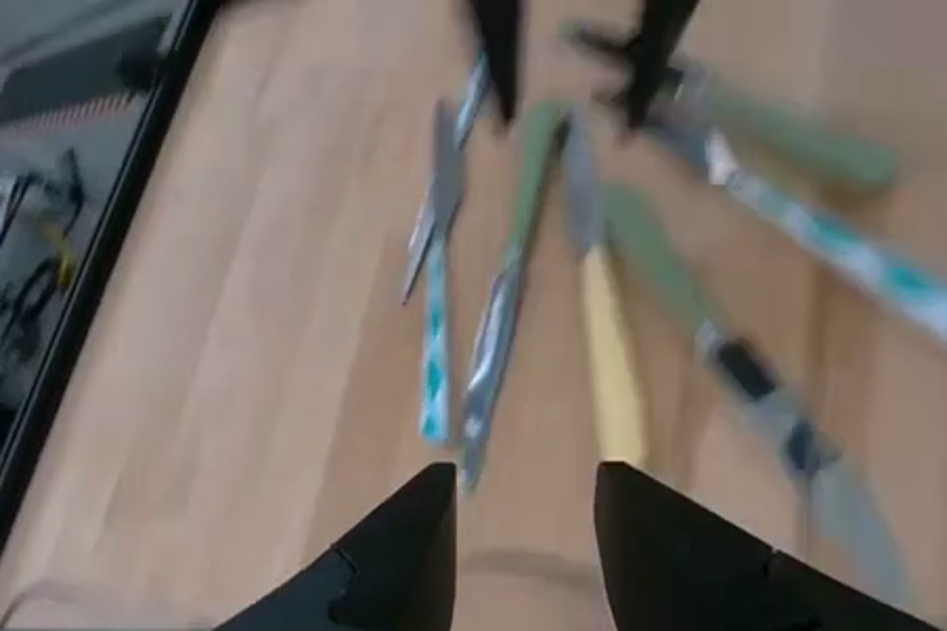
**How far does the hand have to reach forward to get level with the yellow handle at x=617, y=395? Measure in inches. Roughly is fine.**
7in.

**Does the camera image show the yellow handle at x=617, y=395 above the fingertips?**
Yes.

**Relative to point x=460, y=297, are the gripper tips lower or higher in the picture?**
Lower.

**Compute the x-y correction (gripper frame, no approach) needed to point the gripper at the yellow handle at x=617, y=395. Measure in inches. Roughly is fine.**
Right: 2in, then down: 2in.

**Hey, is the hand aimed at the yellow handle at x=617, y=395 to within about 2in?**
No.

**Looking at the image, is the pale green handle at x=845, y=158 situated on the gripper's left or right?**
Right.

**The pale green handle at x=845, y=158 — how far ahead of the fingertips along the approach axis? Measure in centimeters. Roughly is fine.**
20cm.

